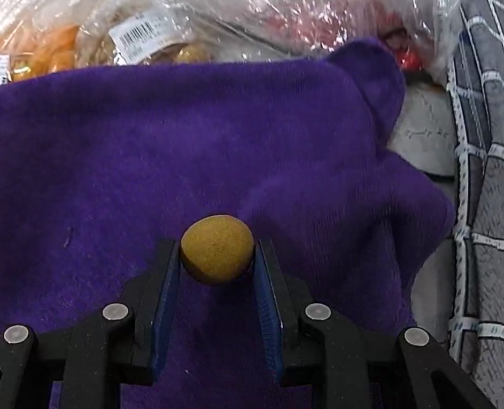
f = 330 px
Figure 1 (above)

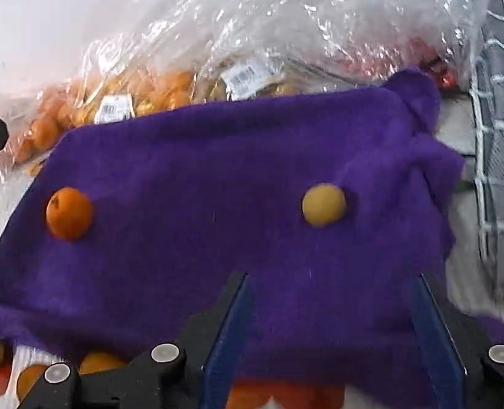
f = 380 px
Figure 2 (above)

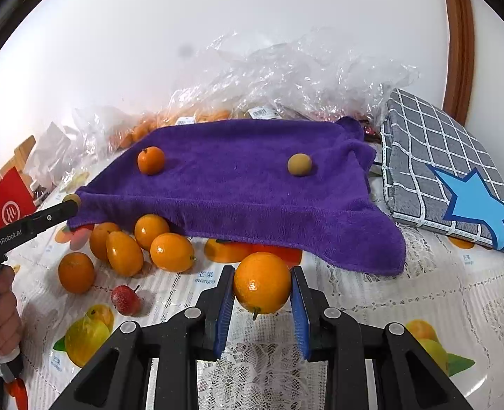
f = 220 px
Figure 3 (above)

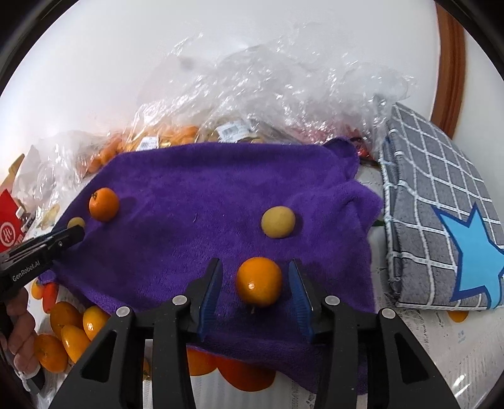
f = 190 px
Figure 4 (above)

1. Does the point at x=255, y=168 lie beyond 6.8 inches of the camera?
Yes.
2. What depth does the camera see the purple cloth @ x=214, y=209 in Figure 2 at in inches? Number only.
11.0
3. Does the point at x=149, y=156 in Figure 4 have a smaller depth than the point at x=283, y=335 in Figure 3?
No.
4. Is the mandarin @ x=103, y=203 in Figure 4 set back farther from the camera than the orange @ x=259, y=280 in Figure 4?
Yes.
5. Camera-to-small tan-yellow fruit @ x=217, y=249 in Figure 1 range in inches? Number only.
4.4
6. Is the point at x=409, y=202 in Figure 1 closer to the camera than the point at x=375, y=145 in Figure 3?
Yes.
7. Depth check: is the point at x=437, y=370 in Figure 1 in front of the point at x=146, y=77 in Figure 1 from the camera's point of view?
Yes.
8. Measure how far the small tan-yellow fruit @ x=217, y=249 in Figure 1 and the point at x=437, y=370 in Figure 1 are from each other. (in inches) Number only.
3.1
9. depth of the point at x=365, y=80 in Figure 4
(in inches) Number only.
6.4
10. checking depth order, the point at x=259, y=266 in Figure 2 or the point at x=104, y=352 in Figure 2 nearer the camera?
point at x=104, y=352 in Figure 2
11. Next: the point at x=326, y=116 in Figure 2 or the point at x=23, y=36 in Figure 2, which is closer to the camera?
point at x=326, y=116 in Figure 2
